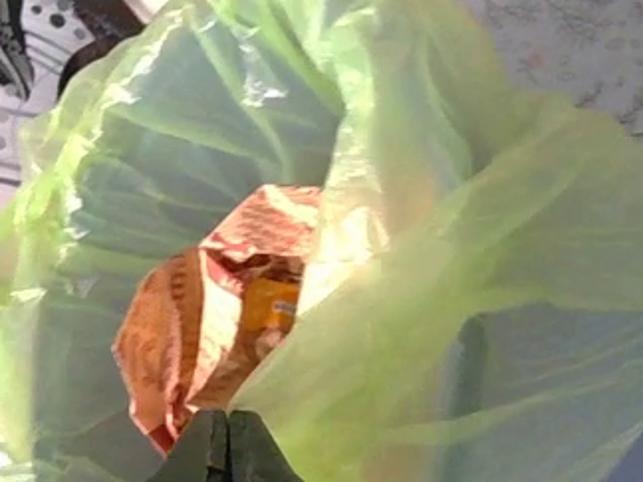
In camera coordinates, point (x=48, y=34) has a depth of 81 cm.
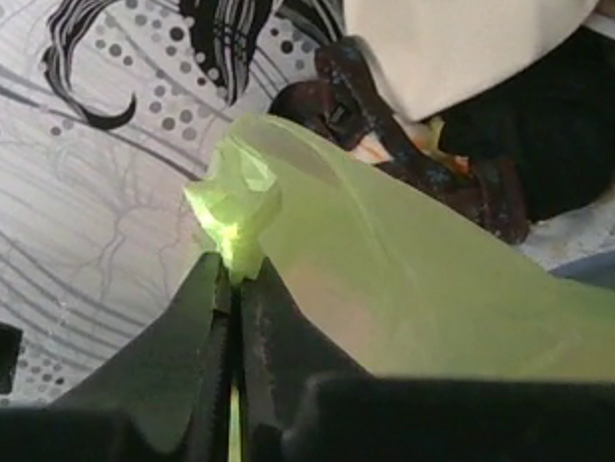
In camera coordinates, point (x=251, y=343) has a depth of 10 cm.
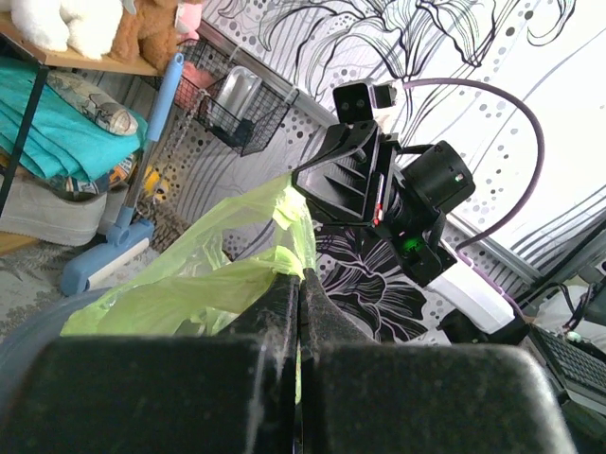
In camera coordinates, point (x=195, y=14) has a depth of 65 cm.
